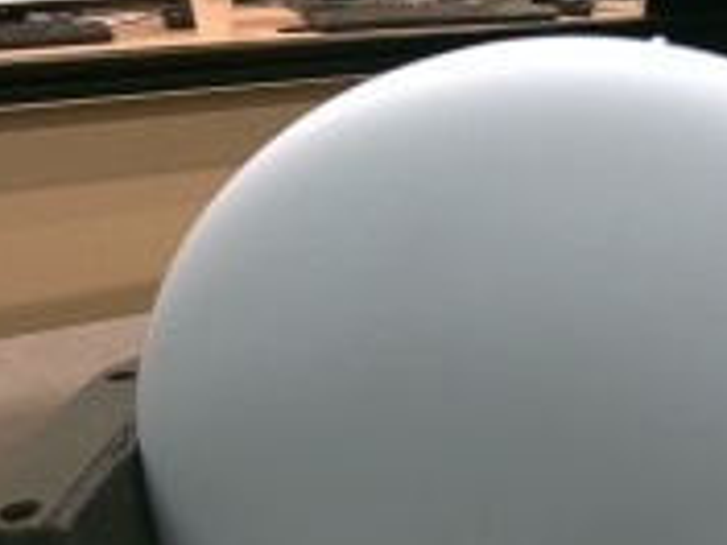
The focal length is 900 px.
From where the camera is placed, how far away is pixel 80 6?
1.726m

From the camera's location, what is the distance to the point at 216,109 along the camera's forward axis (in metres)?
1.535

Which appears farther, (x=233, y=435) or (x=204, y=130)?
(x=204, y=130)

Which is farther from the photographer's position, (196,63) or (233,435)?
(196,63)

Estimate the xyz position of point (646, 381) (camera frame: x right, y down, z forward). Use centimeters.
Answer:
(2.1, 0.8, 6.3)

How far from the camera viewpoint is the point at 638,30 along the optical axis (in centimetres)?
119.6

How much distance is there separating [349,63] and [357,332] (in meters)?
1.012

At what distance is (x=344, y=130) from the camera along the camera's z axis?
73mm

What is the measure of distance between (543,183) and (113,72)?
0.933m

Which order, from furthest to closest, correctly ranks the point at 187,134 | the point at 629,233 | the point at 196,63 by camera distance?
1. the point at 187,134
2. the point at 196,63
3. the point at 629,233

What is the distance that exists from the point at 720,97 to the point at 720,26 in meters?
1.263

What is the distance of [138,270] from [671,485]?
1577 mm

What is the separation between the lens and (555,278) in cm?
6.5

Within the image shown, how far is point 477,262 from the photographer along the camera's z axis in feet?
0.216

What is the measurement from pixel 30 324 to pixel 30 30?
47.7 centimetres

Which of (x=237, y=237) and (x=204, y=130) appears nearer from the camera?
(x=237, y=237)

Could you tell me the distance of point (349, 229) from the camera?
2.72 inches

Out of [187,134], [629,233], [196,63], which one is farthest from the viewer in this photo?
[187,134]

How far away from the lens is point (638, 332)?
0.063 m

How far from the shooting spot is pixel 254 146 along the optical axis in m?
1.582

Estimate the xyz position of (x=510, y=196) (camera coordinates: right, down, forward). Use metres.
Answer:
(0.011, -0.006, 0.066)

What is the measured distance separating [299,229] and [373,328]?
0.033 feet

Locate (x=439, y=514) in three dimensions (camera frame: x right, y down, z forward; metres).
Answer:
(0.006, 0.018, 0.067)
